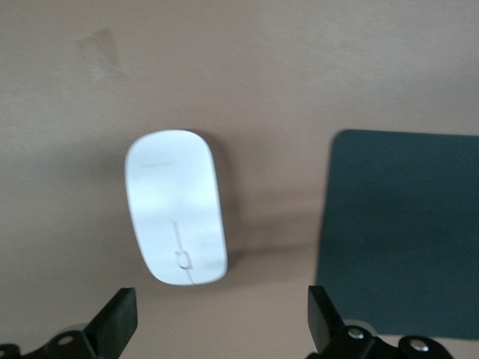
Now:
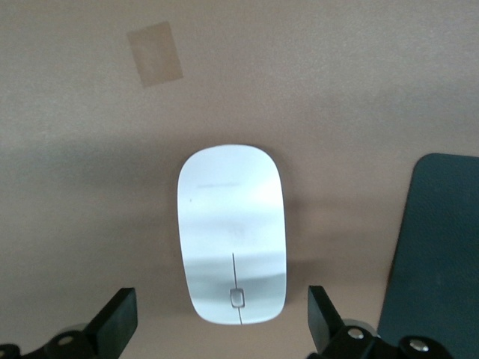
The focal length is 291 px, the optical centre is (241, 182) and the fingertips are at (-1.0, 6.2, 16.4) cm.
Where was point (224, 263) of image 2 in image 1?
[169, 231]
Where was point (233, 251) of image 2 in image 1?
[175, 220]
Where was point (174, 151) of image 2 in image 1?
[123, 139]
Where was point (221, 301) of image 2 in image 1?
[173, 265]
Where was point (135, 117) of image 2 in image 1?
[89, 111]
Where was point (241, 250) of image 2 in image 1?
[182, 219]
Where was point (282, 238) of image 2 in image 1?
[215, 206]
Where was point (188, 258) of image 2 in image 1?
[140, 229]
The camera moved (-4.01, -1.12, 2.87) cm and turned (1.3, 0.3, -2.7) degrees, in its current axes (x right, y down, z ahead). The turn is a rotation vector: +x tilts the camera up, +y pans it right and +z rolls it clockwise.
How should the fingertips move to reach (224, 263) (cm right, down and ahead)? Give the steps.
Same point in image 1: (169, 231)
Lens distortion: small
Corrected for the turn = (169, 231) rotated by (-1.3, -0.3, 2.7) degrees = (165, 234)
Parallax in x = 165 − 224 = -59 px
Pixels from centre = 165 − 241 = -76 px
Depth = (focal length × move right − pixels from centre × move ahead) / parallax = (291 × (-4.01) − (-76) × 2.87) / (-59) = (-1166.91 − (-218.12)) / (-59) = -948.79 / (-59) = 16.1 cm
Right of the camera = (x − centre x) × depth / focal length = (224 − 241) × 16.1 / 291 = -0.9 cm
Down from the camera = (y − centre y) × depth / focal length = (263 − 182) × 16.1 / 291 = 4.5 cm
From the fingertips = (right, down, depth) − fingertips = (-0.9, 4.5, 16.1) − (-1.0, 6.2, 16.4) = (0.1, -1.7, -0.3) cm
Would closing now pinch that exact spot? maybe
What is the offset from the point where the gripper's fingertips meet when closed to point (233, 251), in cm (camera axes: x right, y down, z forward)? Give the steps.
Same point in image 1: (175, 220)
Lens distortion: small
Corrected for the turn = (175, 220) rotated by (-1.3, -0.3, 2.7) degrees = (171, 224)
Parallax in x = 171 − 233 = -62 px
Pixels from centre = 171 − 241 = -70 px
Depth = (focal length × move right − pixels from centre × move ahead) / parallax = (291 × (-4.01) − (-70) × 2.87) / (-62) = (-1166.91 − (-200.9)) / (-62) = -966.01 / (-62) = 15.6 cm
Right of the camera = (x − centre x) × depth / focal length = (233 − 241) × 15.6 / 291 = -0.4 cm
Down from the camera = (y − centre y) × depth / focal length = (251 − 182) × 15.6 / 291 = 3.7 cm
From the fingertips = (right, down, depth) − fingertips = (-0.4, 3.7, 15.6) − (-1.0, 6.2, 16.4) = (0.6, -2.5, -0.8) cm
Would closing now pinch that exact spot? no
